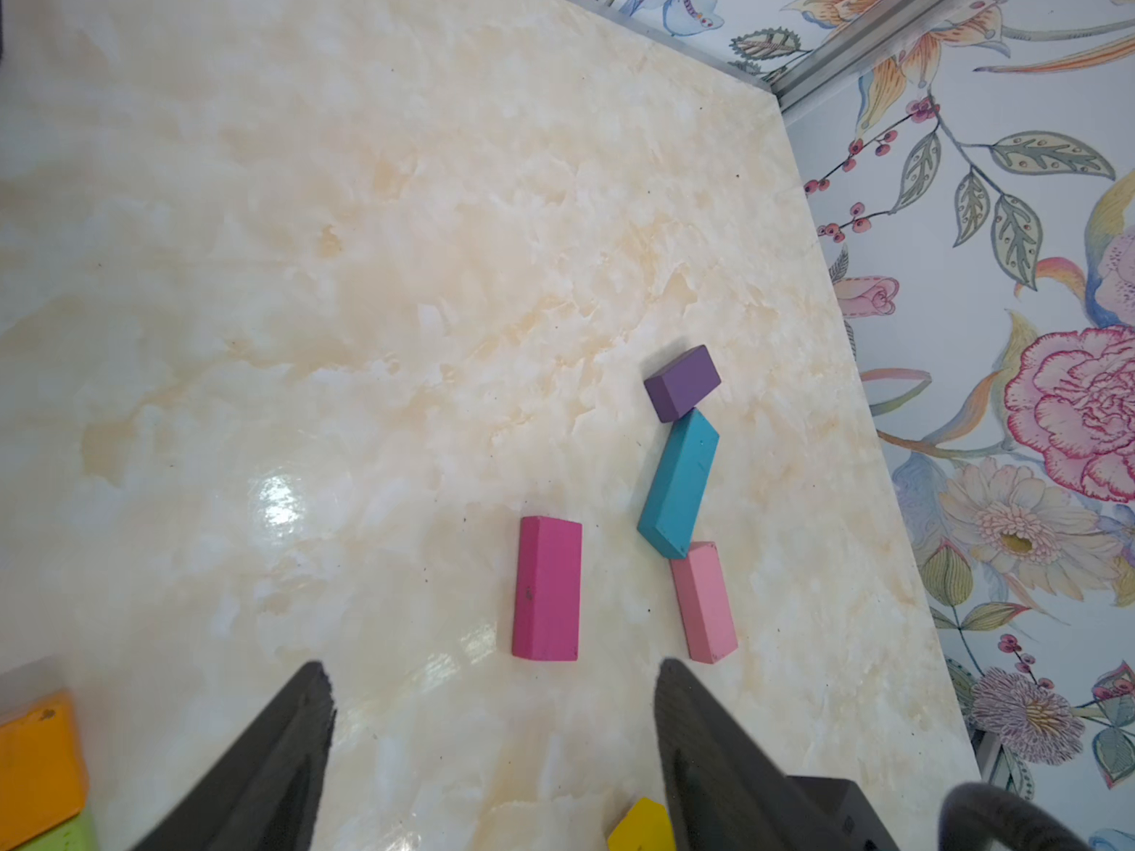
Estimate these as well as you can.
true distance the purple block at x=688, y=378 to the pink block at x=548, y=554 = 6.3 inches
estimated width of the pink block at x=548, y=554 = 1.2 inches
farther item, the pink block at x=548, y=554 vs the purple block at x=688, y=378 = the purple block
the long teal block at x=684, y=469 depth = 11.8 inches
